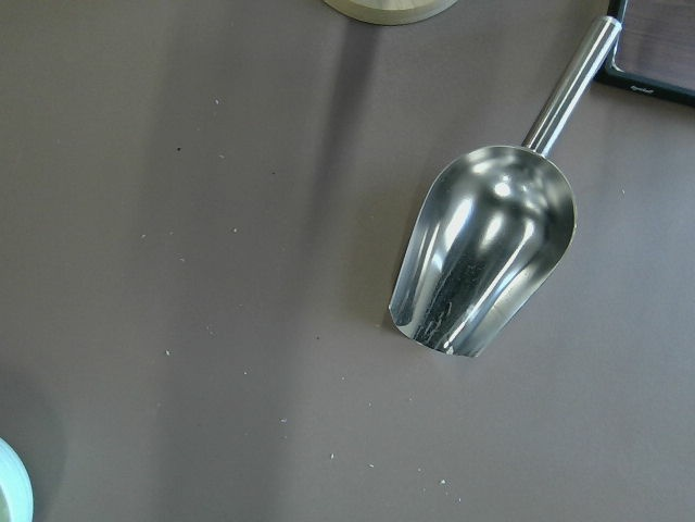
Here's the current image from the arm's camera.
Query: Measure the metal scoop at x=483, y=256 to pixel x=506, y=281, straight line. I need it in inches. Roughly is fine.
Result: 1
